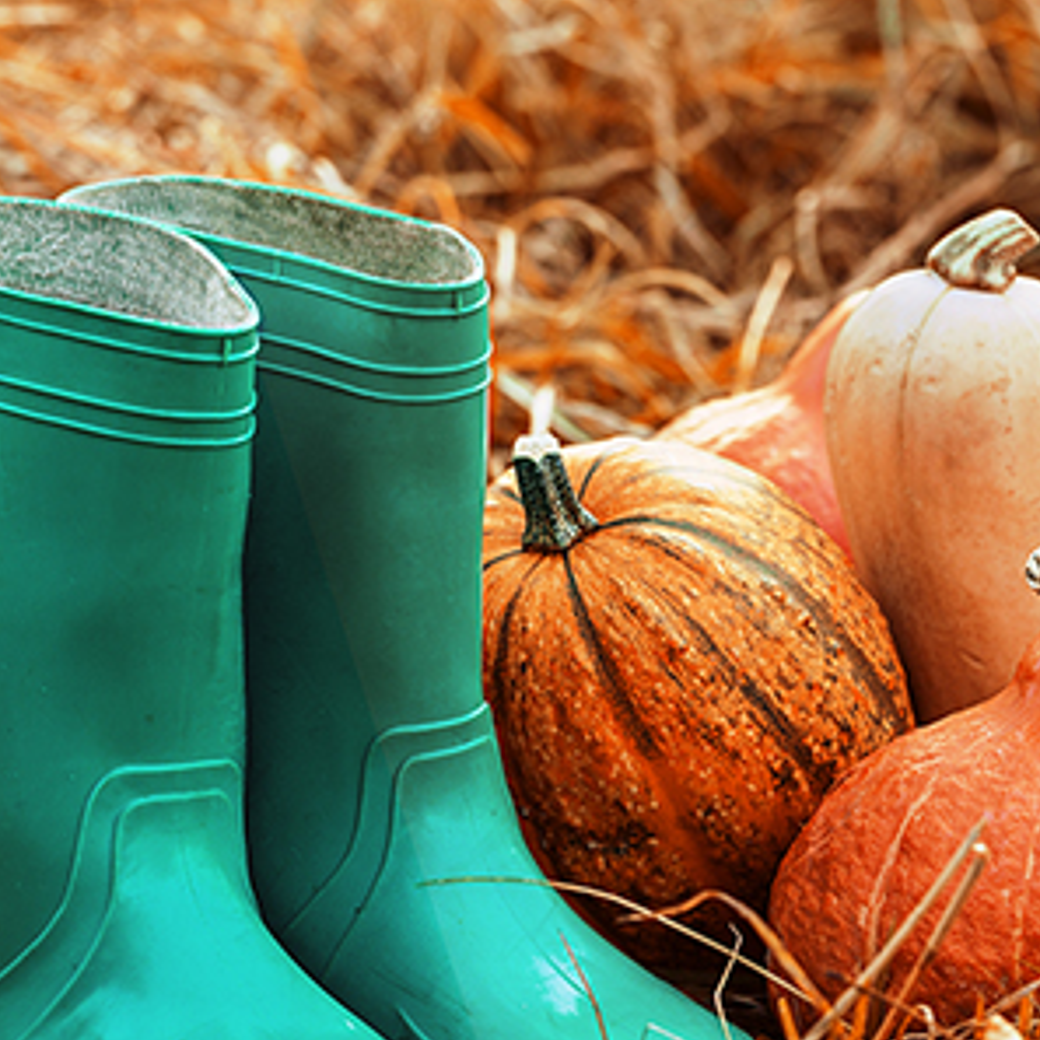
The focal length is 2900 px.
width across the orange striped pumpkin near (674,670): 140 millimeters
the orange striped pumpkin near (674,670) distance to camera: 810 millimeters
